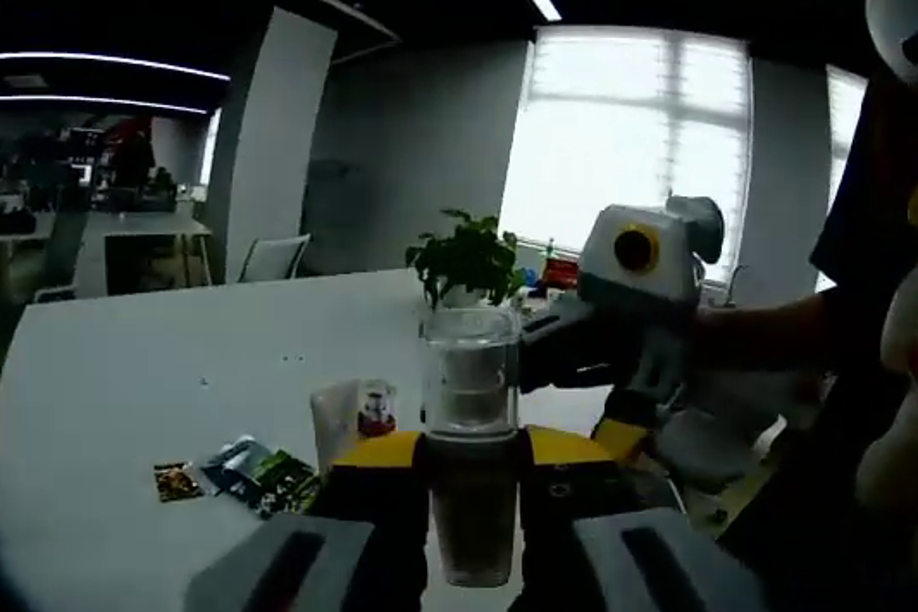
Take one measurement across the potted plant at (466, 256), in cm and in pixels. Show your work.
Physical span ≈ 36.7 cm
Endpoints: (407, 260), (515, 254)
Apparent span = √((515 − 407)² + (260 − 254)²) = 108 px
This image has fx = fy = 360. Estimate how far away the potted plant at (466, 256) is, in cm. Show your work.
Distance from the camera = focal length × physical span ÷ apparent span = 360 × 36.7 ÷ 108 = 122.3 cm
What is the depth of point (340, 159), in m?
3.546
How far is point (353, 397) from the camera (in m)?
0.327
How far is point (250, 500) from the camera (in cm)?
30.2
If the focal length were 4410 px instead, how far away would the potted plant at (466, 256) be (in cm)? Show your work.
Distance from the camera = focal length × physical span ÷ apparent span = 4410 × 36.7 ÷ 108 = 1498.6 cm
